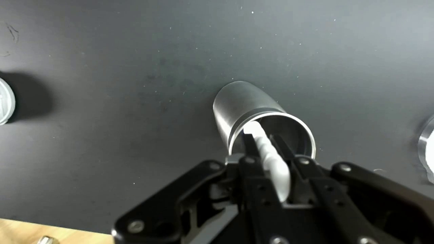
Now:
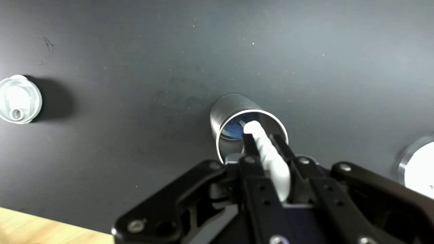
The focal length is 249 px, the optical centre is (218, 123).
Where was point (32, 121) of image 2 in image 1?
[7, 122]
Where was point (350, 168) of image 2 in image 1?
on the gripper
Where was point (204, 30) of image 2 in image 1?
[194, 0]
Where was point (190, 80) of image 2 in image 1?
[183, 61]
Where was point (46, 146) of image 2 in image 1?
[29, 148]
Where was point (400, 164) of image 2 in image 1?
[421, 138]
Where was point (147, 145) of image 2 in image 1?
[141, 138]
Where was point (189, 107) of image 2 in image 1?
[184, 93]
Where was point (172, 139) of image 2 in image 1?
[169, 130]
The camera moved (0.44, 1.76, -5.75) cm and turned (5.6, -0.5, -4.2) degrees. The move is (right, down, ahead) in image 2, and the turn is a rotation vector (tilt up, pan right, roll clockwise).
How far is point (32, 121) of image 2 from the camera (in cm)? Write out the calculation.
Match in image 1: (7, 122)
Lens distortion: small
Without the rotation = (7, 122) rotated by (-5.6, 0.5, 4.2) degrees = (10, 131)
Shift in x = 10 − 32 = -22 px
Pixels from centre = 10 − 218 = -208 px
Depth = (focal length × move right − pixels from centre × move ahead) / shift = (249 × 0.44 − (-208) × (-5.75)) / (-22) = (109.56 − 1196) / (-22) = -1086.44 / (-22) = 49.4 cm
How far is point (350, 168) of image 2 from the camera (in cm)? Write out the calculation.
Match in image 1: it moves with the camera, so can't triangulate
Depth by eye ≈ 12.0 cm
